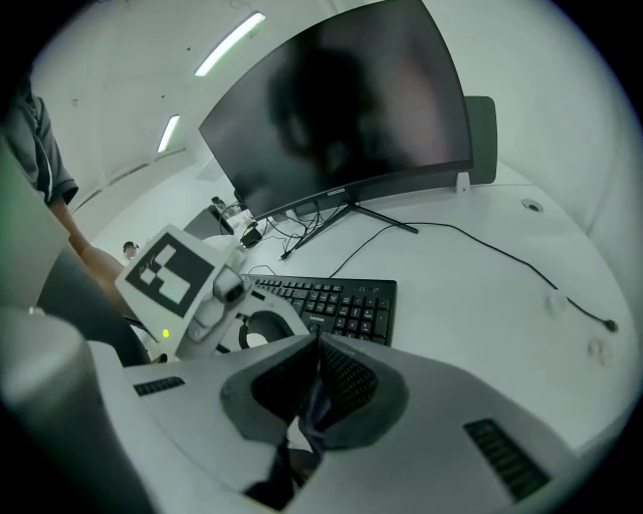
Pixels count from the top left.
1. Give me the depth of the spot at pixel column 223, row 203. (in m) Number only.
2.974
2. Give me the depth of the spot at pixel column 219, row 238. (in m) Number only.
0.490
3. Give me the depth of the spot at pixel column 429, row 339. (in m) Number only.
0.159
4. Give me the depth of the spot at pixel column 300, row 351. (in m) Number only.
0.084
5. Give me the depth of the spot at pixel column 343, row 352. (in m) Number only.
0.078
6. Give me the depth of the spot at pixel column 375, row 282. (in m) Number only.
0.235
